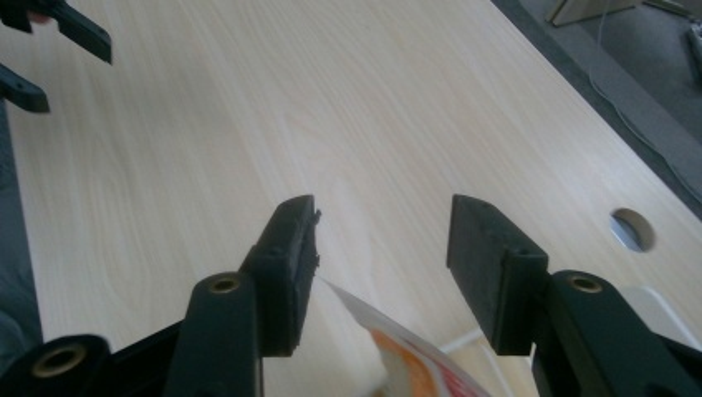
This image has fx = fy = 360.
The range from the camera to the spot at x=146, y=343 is 6cm.
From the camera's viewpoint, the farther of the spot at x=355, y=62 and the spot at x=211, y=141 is the spot at x=355, y=62.
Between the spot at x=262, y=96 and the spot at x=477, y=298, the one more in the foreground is the spot at x=477, y=298.
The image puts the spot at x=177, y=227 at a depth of 31cm.
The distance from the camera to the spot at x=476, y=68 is 44cm.
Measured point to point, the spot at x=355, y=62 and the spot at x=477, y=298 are 39cm apart.
